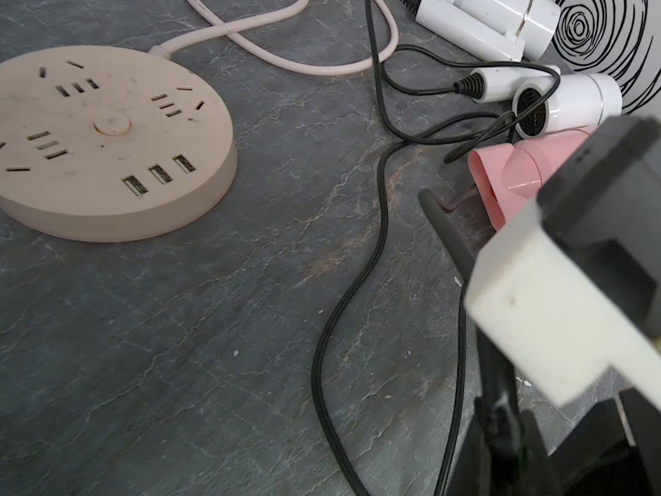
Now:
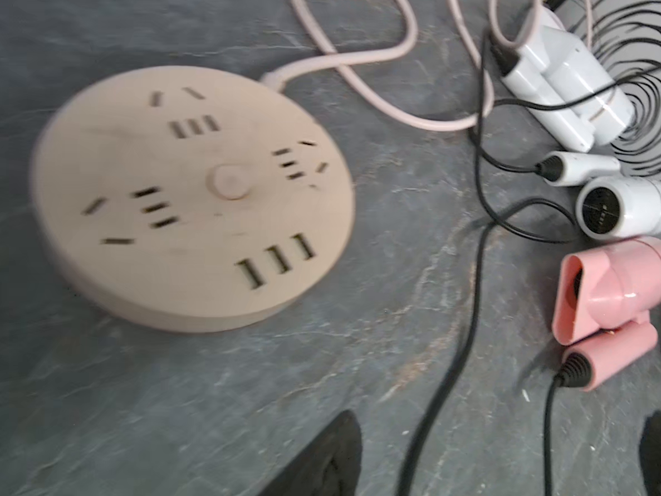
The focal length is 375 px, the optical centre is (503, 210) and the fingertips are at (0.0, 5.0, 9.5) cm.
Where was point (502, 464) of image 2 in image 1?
[430, 336]
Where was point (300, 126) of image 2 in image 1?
[177, 77]
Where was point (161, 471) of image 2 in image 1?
[94, 336]
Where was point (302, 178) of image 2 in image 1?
[180, 114]
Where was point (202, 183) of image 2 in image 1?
[88, 125]
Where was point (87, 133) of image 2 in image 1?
out of view
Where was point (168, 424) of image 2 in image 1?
[97, 305]
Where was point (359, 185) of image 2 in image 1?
[260, 125]
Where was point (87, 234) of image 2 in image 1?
out of view
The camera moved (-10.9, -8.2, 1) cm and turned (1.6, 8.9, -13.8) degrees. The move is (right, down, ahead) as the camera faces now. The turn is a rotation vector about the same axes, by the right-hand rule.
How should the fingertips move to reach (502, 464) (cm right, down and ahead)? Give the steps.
Same point in image 1: (430, 336)
Lens distortion: small
Corrected for the turn = (430, 336) rotated by (-1.6, -8.9, 13.8) degrees = (335, 325)
Parallax in x = 335 - 502 = -167 px
Pixels from centre = 335 - 503 = -168 px
Depth = (focal length * move right - pixels from centre * move ahead) / parallax = (375 * (-10.9) - (-168) * 1) / (-167) = (-4087.5 - (-168)) / (-167) = -3919.5 / (-167) = 23.5 cm
Right of the camera: about -0.1 cm
Down from the camera: about 14.9 cm
From the fingertips = (right, down, depth) - fingertips = (-0.1, 14.9, 23.5) - (0.0, 5.0, 9.5) = (-0.1, 9.9, 14.0) cm
If I closed now, would that point be between the fingertips? no
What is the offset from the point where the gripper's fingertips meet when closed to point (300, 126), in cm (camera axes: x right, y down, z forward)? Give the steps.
Same point in image 1: (177, 77)
Lens distortion: small
Corrected for the turn = (177, 77) rotated by (-1.6, -8.9, 13.8) degrees = (114, -23)
Parallax in x = 114 - 300 = -186 px
Pixels from centre = 114 - 503 = -389 px
Depth = (focal length * move right - pixels from centre * move ahead) / parallax = (375 * (-10.9) - (-389) * 1) / (-186) = (-4087.5 - (-389)) / (-186) = -3698.5 / (-186) = 19.9 cm
Right of the camera: about -10.8 cm
Down from the camera: about -4.2 cm
From the fingertips = (right, down, depth) - fingertips = (-10.8, -4.2, 19.9) - (0.0, 5.0, 9.5) = (-10.8, -9.2, 10.4) cm
If I closed now, would that point be between the fingertips? no
